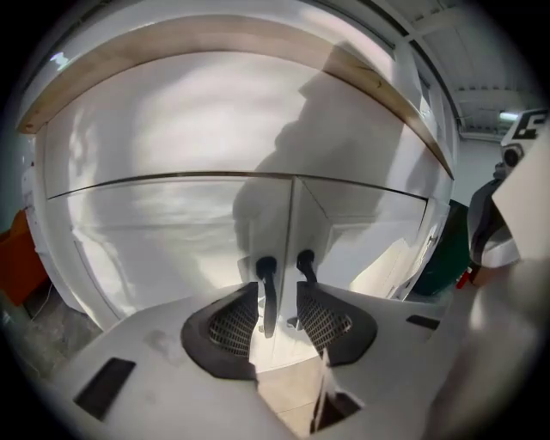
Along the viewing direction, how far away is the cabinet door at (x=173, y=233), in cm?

~8.0 cm

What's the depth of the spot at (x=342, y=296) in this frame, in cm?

~6.4 cm

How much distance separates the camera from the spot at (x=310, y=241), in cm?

~11.3 cm

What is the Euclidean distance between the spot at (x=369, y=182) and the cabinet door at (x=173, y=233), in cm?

~17.6 cm

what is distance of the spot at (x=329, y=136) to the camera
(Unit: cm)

~8.5 cm

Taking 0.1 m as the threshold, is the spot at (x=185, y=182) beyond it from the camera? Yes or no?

no

